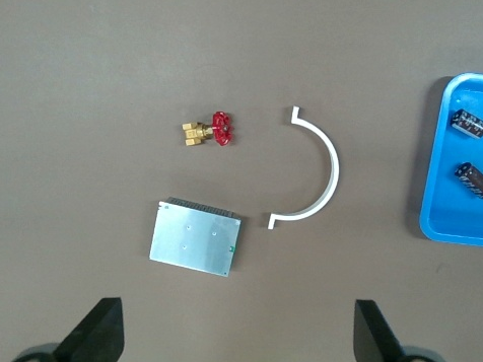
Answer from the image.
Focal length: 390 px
The TCP must translate sideways to align with the red valve, by 50 millimetres left.
The approach-axis offset between the TCP and the red valve is 430 millimetres.
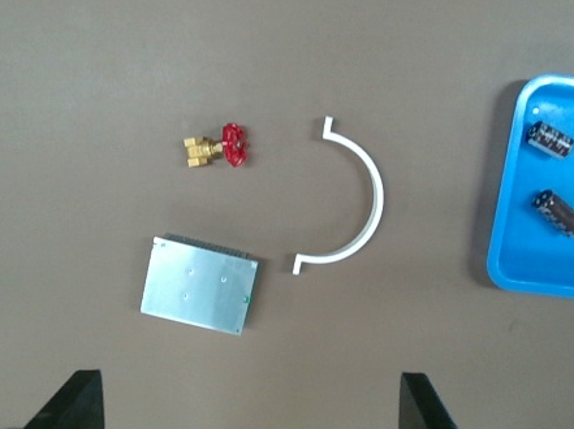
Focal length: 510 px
The TCP must translate sideways to align with the red valve, by 48 millimetres left.
The approach-axis offset between the TCP and the red valve is 434 millimetres.
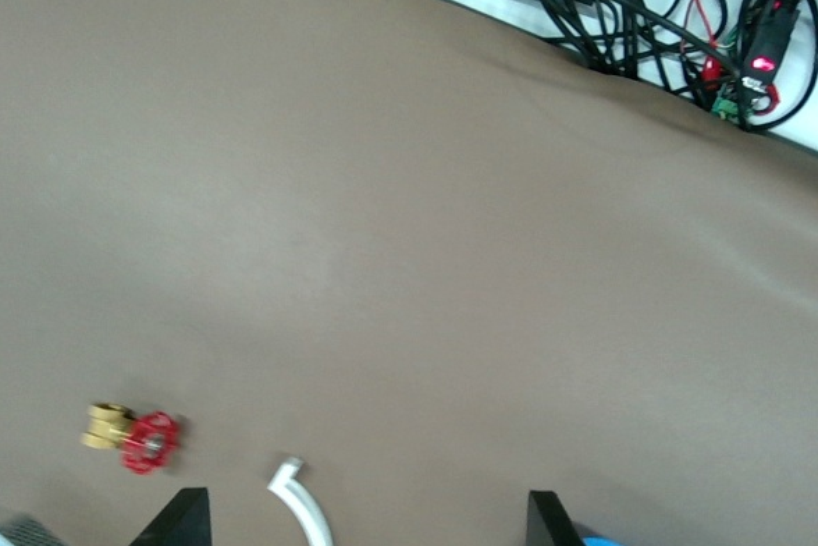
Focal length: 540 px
The TCP must translate sideways to align with the red valve near (152, 440), by 192 millimetres left.
The approach-axis offset between the TCP and the red valve near (152, 440) is 264 millimetres.
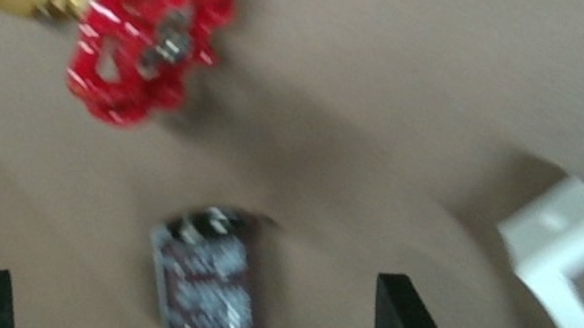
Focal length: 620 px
The TCP must translate sideways to align with the dark electrolytic capacitor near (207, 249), by 4 millimetres right.
